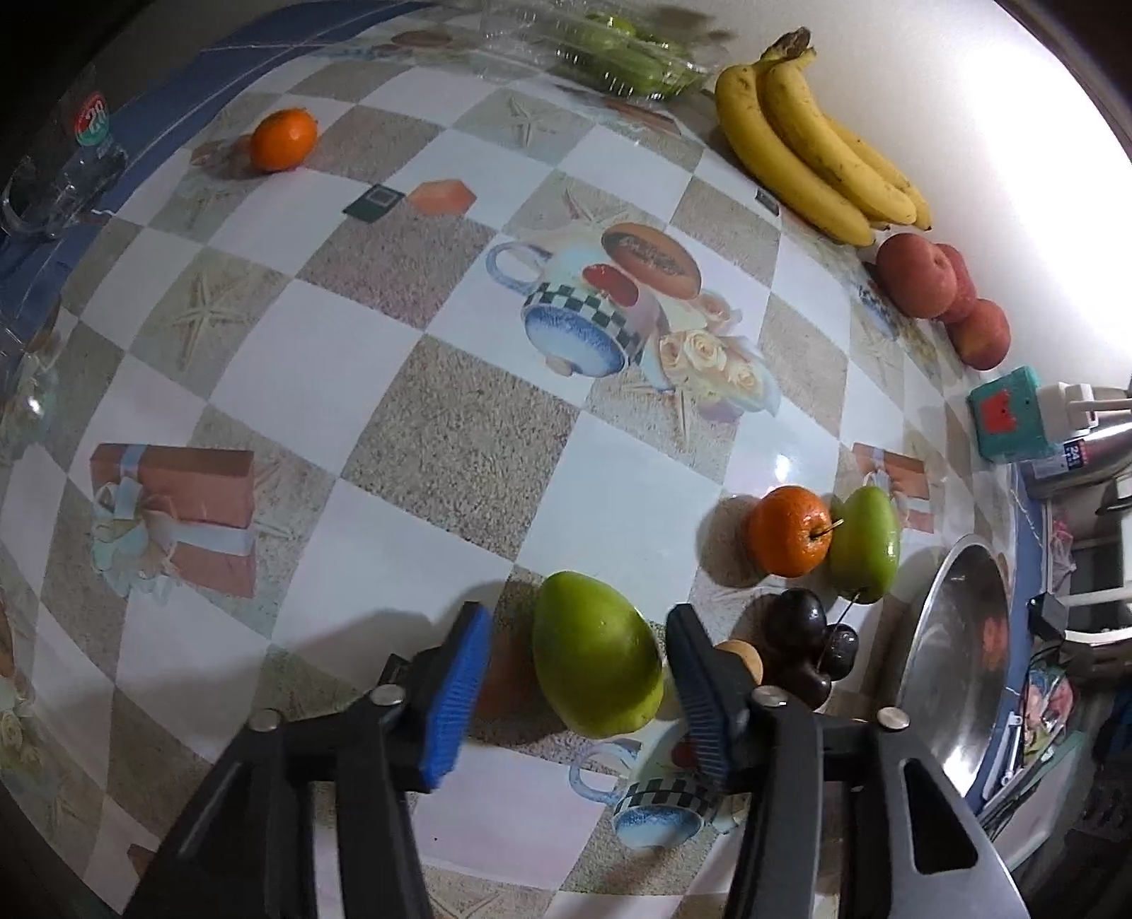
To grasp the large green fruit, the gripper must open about 37 millimeters.
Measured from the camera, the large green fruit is 112 millimeters away.
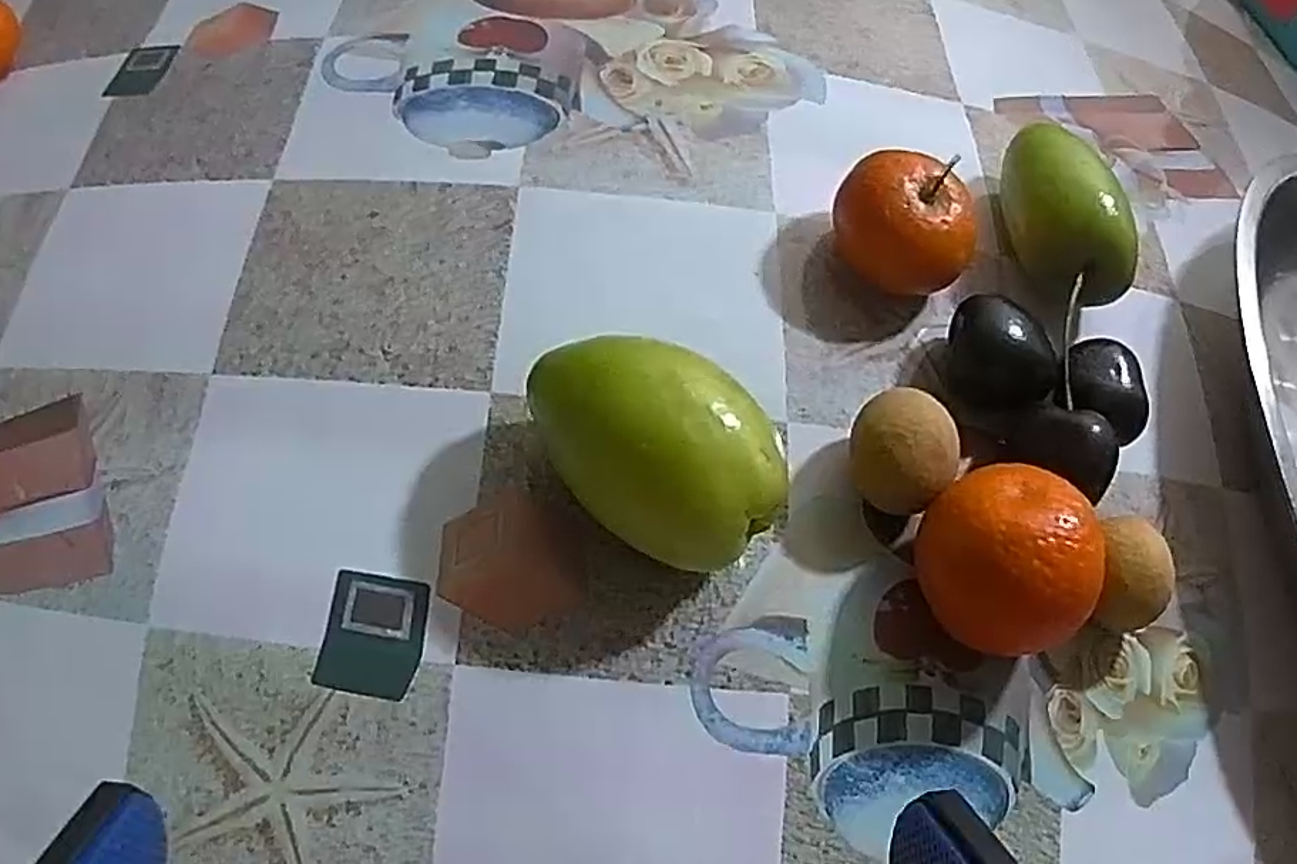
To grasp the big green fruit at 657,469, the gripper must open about 51 millimeters.
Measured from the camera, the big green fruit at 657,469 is 152 millimeters away.
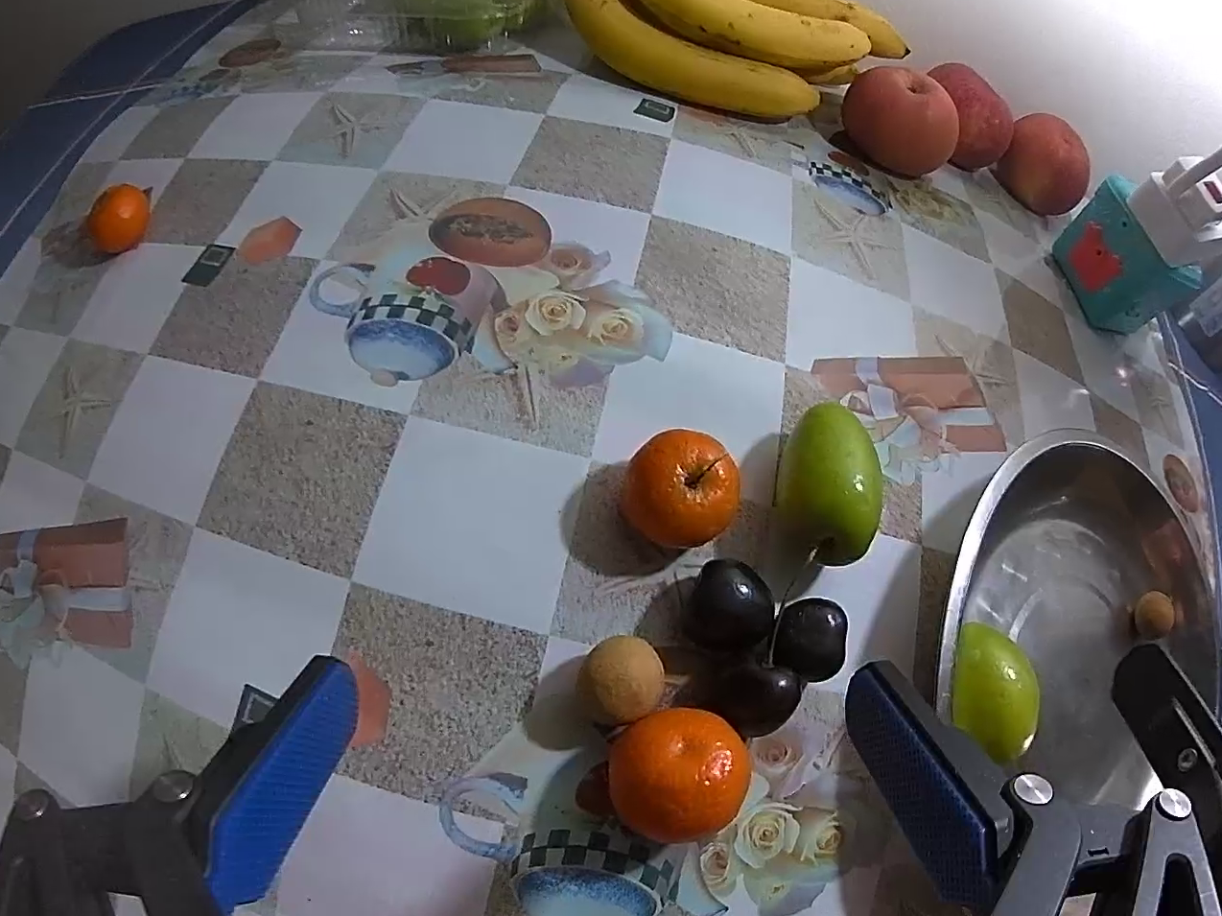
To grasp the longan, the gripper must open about 24 millimeters.
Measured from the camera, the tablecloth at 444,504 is 191 millimeters away.
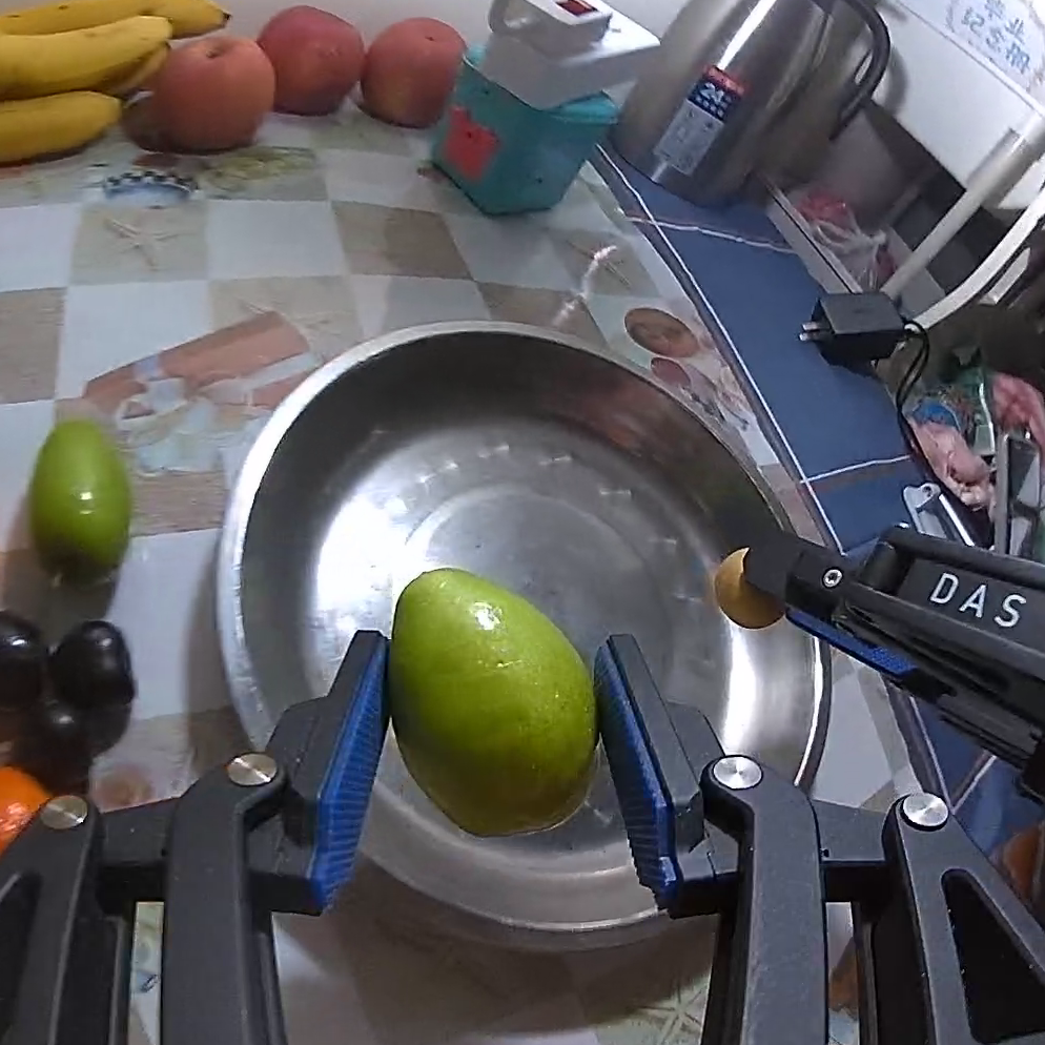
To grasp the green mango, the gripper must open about 35 millimeters.
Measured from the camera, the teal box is 324 millimeters away.
